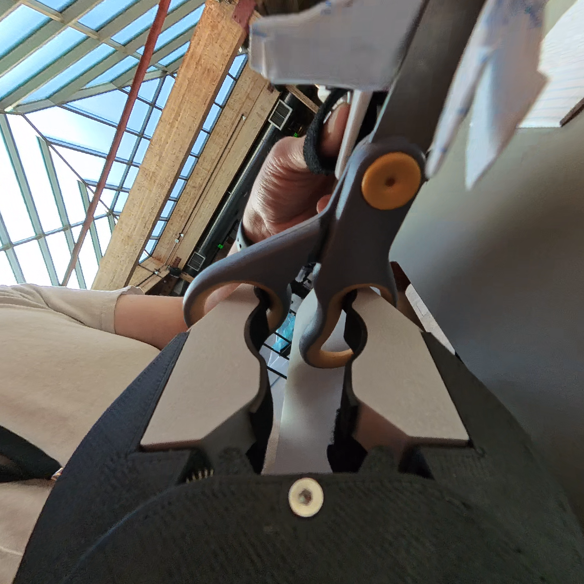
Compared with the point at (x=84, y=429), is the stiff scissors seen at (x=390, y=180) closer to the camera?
yes

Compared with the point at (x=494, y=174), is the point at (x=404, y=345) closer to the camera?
yes

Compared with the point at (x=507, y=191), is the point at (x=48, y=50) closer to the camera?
no

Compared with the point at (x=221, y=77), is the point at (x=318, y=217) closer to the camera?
yes

